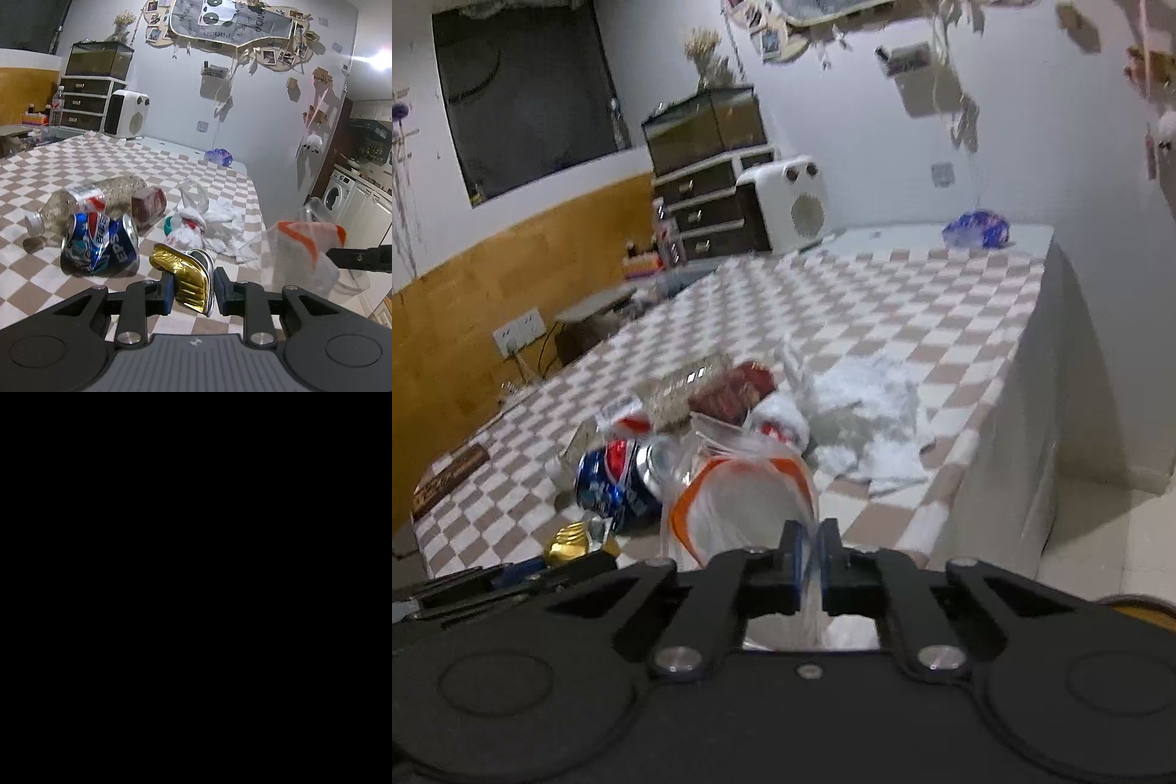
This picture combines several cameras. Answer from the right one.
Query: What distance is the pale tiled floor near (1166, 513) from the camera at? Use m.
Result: Somewhere near 0.889 m.
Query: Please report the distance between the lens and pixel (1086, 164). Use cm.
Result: I'd say 72.2 cm.
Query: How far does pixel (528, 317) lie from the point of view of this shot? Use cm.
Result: Its depth is about 121.0 cm.
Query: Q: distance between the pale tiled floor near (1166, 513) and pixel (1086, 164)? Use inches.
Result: Approximately 37.8 in.
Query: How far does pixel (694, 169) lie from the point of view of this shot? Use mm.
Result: Approximately 1110 mm.
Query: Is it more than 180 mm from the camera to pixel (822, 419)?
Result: Yes
